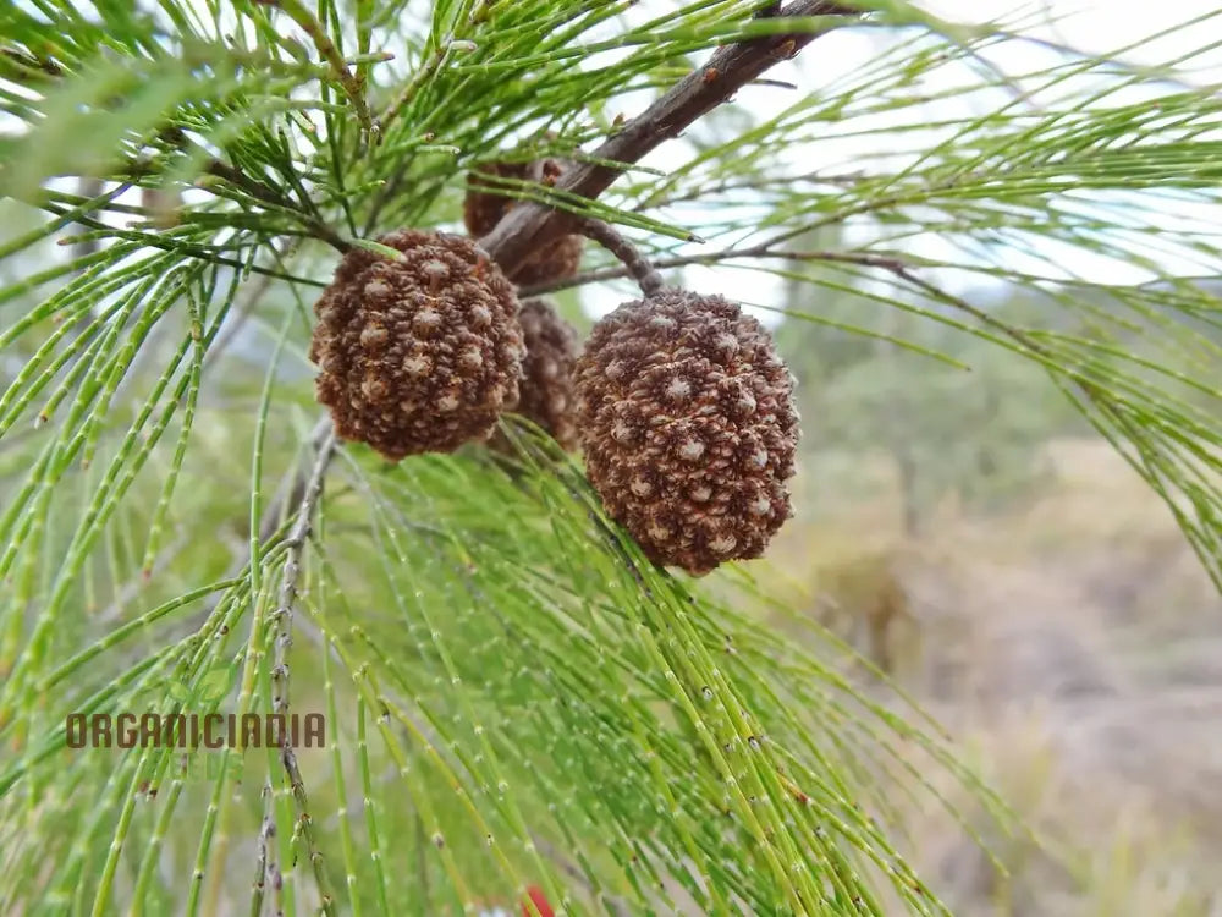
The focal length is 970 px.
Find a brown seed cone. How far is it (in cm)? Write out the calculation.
Location: (688, 428)
Edges: (656, 296), (720, 563)
Apparent size = sqrt((720 - 656)**2 + (563 - 296)**2) = 275 px
Actual size ~ 2.1 cm
Depth = focal length * actual size / apparent size = 970 * 2.1 / 275 = 7.4 cm
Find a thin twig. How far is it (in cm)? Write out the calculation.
Location: (716, 259)
Edges: (518, 292), (900, 259)
Apparent size = sqrt((900 - 518)**2 + (292 - 259)**2) = 383 px
Actual size ~ 3.9 cm
Depth = focal length * actual size / apparent size = 970 * 3.9 / 383 = 9.9 cm
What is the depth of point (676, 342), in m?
0.075
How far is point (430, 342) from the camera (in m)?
0.075
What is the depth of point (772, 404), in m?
0.075
